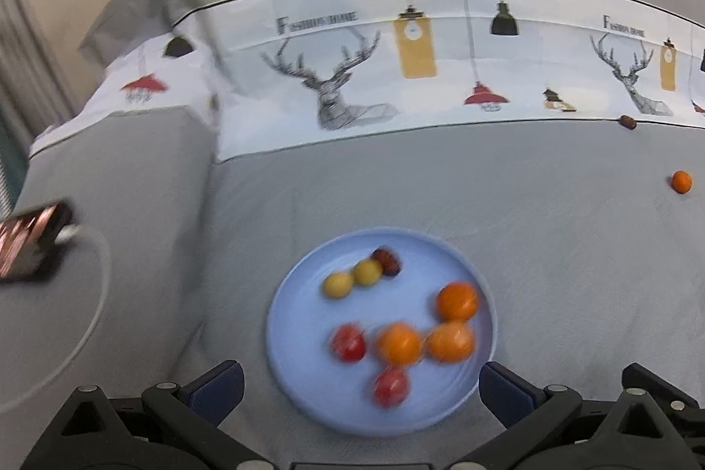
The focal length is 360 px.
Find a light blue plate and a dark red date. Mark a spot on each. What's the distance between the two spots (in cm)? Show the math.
Light blue plate: at (296, 390), depth ≈ 27.9 cm
Dark red date: at (386, 259), depth ≈ 34.6 cm
Difference across the image ≈ 13.2 cm
Depth difference = 34.6 - 27.9 = 6.7 cm
Total distance = √(difference across the image² + depth difference²) = √(13.2² + 6.7²) = 14.8 cm
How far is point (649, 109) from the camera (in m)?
0.503
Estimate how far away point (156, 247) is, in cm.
27.1
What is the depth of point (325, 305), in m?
0.339
